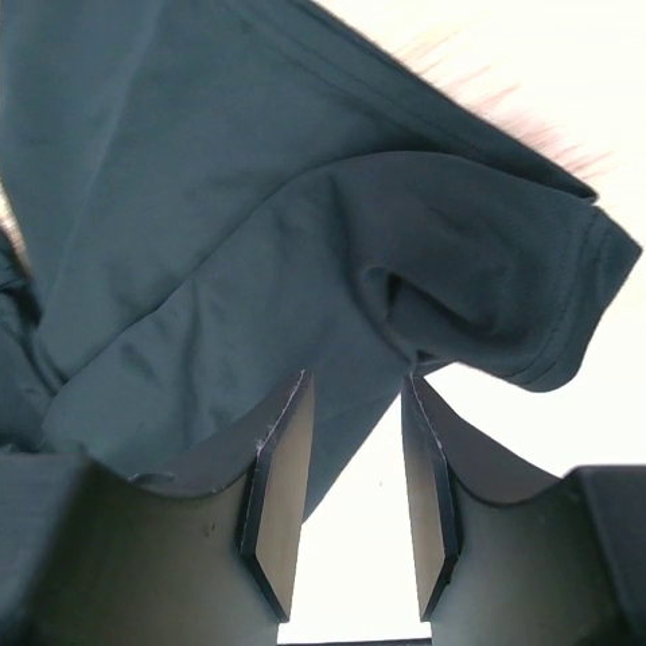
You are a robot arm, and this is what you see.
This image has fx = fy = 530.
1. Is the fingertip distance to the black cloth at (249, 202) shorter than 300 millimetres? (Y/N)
Y
